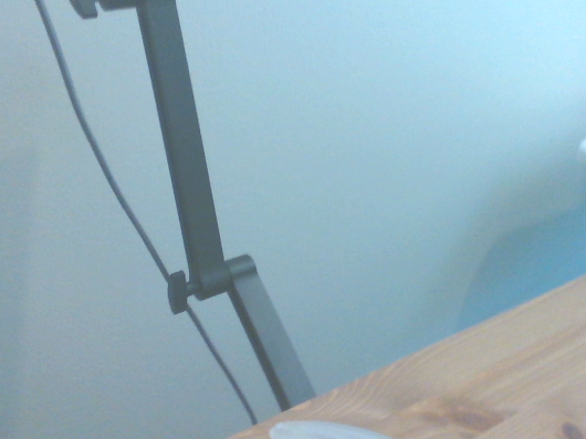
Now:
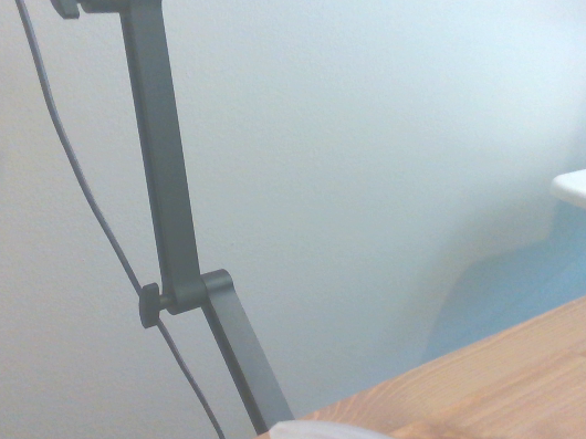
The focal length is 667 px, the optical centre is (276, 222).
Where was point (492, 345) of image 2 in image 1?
[509, 320]
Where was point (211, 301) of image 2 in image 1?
[236, 286]
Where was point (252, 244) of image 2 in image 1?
[276, 227]
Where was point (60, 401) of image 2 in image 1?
[98, 381]
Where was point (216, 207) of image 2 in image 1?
[238, 192]
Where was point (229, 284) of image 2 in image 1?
[252, 269]
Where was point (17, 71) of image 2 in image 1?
[43, 71]
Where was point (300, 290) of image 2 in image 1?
[324, 269]
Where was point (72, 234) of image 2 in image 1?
[102, 224]
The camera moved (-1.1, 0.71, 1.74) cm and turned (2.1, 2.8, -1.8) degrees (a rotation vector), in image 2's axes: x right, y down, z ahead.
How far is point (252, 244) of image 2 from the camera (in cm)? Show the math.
Same point in image 1: (276, 227)
Lens distortion: small
Without the rotation = (276, 227) rotated by (-2.1, -2.8, 1.8) degrees = (243, 251)
Parallax in x = 243 - 252 = -9 px, too small to triangulate
Depth by eye ≈ 65.9 cm
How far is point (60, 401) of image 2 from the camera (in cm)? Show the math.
Same point in image 1: (98, 381)
Lens distortion: small
Without the rotation = (98, 381) rotated by (-2.1, -2.8, 1.8) degrees = (55, 403)
Parallax in x = 55 - 60 = -5 px, too small to triangulate
Depth by eye ≈ 58.9 cm
